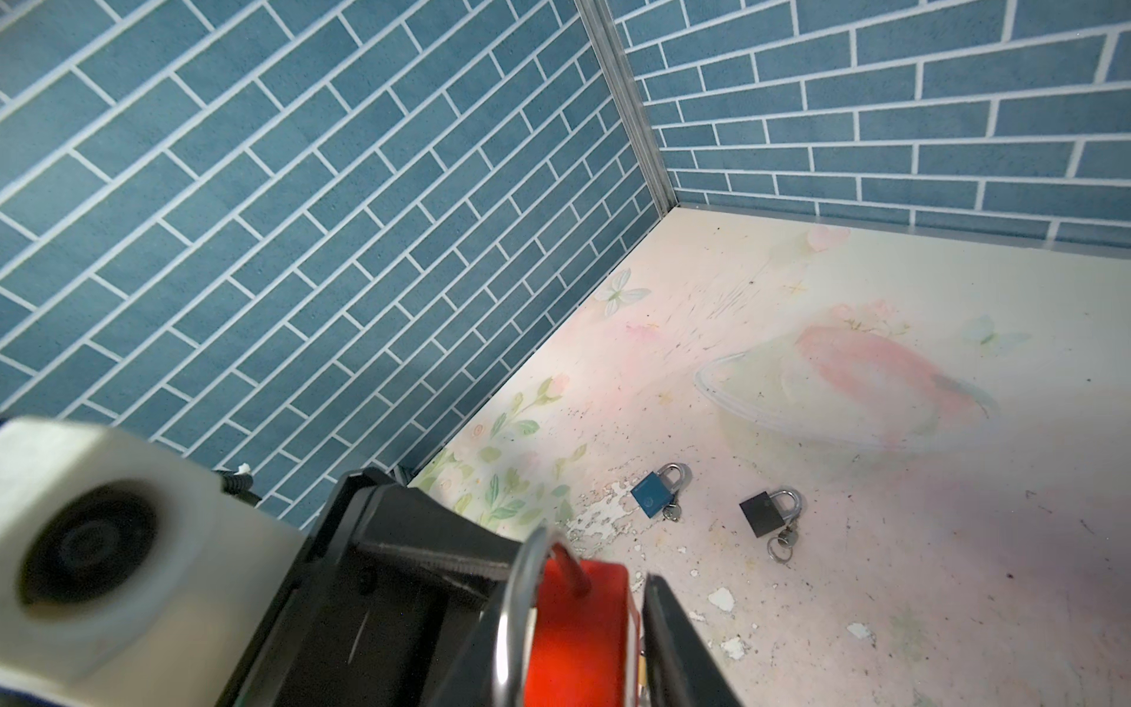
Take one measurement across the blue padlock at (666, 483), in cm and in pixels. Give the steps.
Physical size ≈ 6.6 cm
Edge pixels: (638, 503), (687, 469)
Apparent size = sqrt((687 - 638)^2 + (503 - 469)^2) = 60 px
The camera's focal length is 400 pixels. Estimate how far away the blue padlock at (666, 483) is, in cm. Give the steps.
Depth = focal length * physical size / apparent size = 400 * 6.6 / 60 = 44.0 cm
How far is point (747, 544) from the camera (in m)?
0.38
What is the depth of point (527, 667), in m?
0.08
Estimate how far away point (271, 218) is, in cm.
52.2
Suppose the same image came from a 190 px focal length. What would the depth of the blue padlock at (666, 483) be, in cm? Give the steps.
Depth = focal length * physical size / apparent size = 190 * 6.6 / 60 = 20.9 cm
